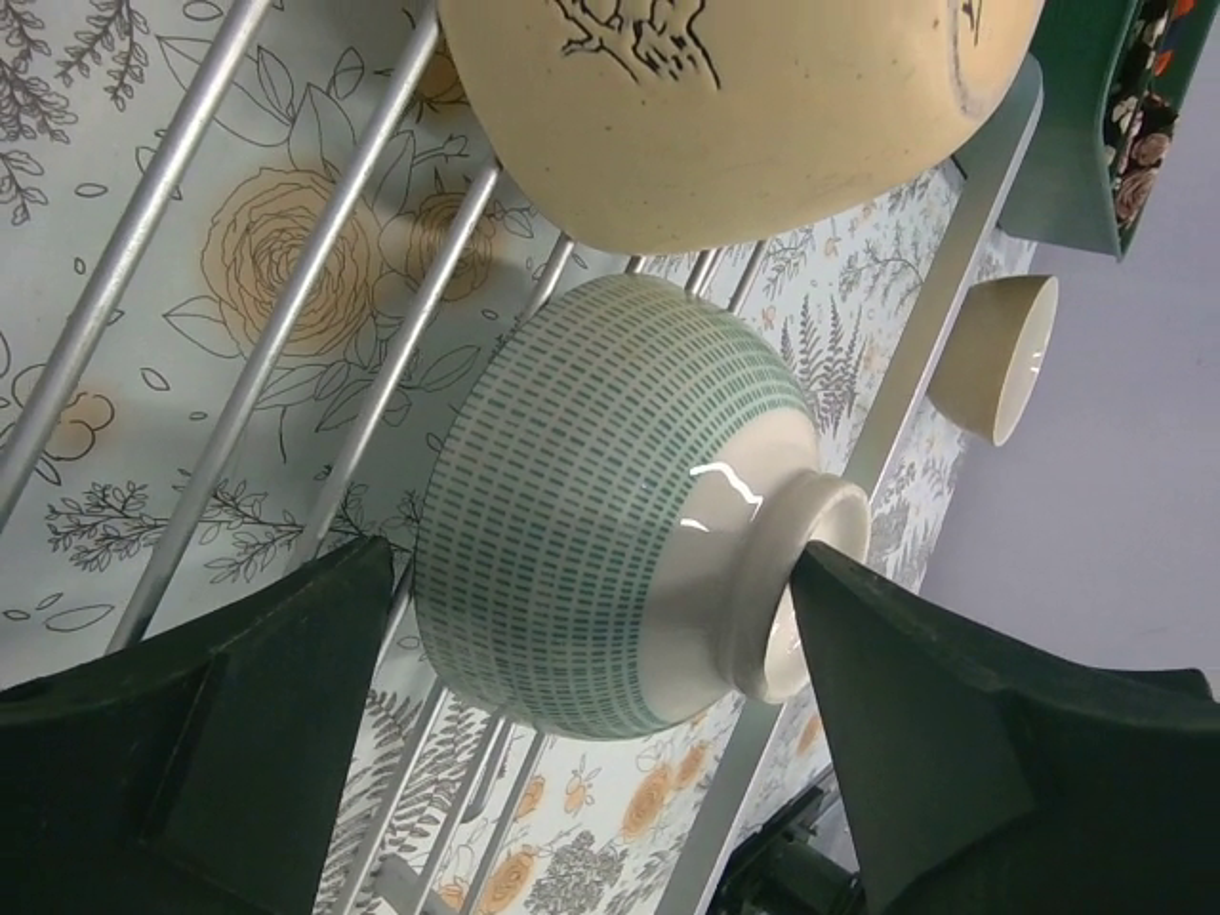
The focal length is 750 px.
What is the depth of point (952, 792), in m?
0.084
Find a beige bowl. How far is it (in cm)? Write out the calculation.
Location: (988, 366)
Edge pixels: (964, 427), (1027, 276)
Apparent size = √((1027 - 964)² + (427 - 276)²) = 164 px
True size ≈ 10.1 cm
Depth = focal length × true size / apparent size = 750 × 10.1 / 164 = 46.2 cm
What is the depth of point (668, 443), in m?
0.125
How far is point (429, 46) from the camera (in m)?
0.109
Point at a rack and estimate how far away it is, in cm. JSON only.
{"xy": [997, 147], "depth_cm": 19.6}
